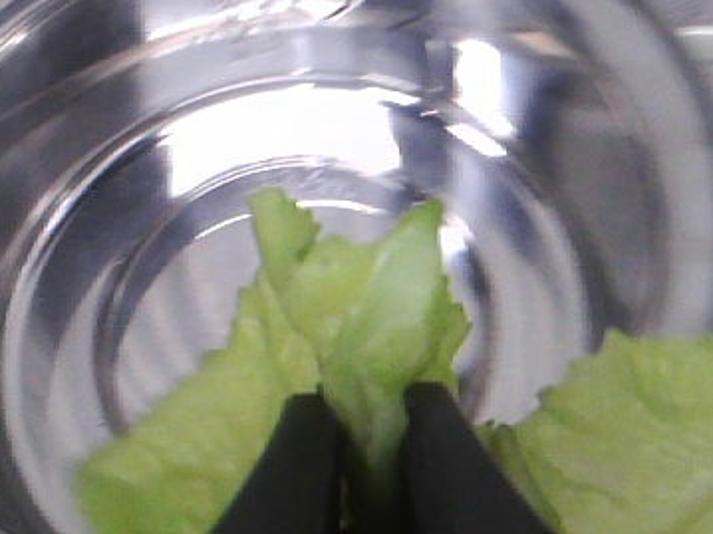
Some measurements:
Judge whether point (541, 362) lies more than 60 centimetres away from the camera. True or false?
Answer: false
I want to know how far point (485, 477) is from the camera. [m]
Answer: around 0.094 metres
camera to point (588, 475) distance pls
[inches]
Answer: around 5.6 inches
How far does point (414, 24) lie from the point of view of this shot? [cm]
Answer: around 32.9 centimetres
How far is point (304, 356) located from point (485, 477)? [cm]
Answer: around 3.6 centimetres
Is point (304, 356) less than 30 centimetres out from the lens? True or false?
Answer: true
